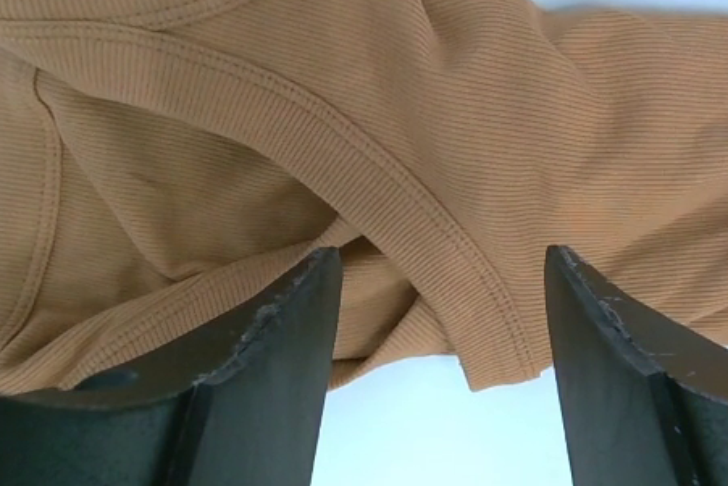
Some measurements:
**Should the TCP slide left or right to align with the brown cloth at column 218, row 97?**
left

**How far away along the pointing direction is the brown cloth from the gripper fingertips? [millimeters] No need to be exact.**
51 mm

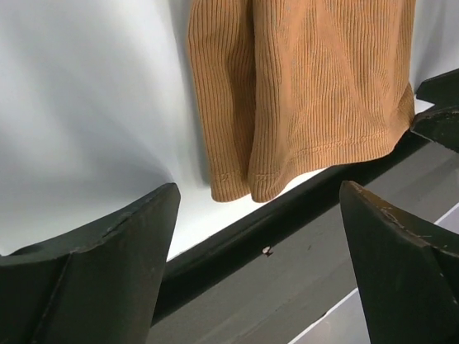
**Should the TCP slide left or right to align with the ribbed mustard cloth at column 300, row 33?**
right

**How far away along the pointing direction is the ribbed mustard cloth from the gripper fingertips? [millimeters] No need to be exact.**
47 mm

